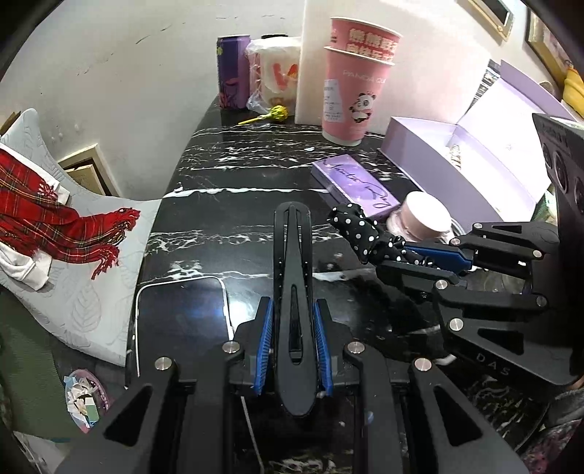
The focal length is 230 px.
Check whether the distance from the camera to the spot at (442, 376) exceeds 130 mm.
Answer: no
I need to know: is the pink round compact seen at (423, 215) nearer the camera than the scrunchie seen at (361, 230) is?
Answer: no
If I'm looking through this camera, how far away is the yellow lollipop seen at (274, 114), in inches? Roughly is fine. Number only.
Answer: 12
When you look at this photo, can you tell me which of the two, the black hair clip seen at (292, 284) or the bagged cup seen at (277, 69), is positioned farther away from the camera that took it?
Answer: bagged cup
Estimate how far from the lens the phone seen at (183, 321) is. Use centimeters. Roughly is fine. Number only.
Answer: 13
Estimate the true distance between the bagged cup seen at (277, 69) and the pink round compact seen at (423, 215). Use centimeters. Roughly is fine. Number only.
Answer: 29
